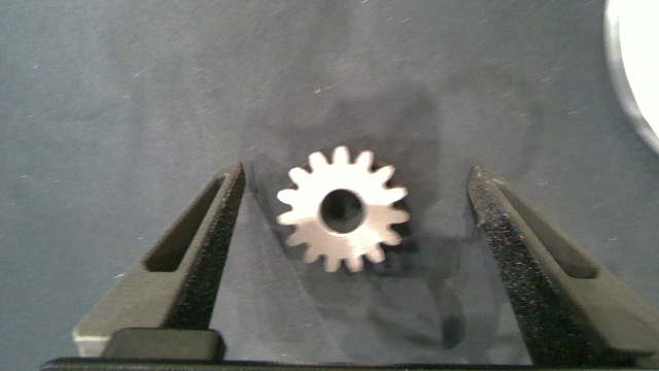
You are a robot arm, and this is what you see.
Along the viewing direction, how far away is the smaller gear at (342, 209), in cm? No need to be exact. 13 cm
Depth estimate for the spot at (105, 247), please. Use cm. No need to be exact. 14 cm
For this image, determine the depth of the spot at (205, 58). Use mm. 128 mm
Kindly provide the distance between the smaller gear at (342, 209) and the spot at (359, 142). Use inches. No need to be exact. 1 in
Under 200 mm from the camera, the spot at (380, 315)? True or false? true
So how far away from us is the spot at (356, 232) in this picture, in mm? 109 mm
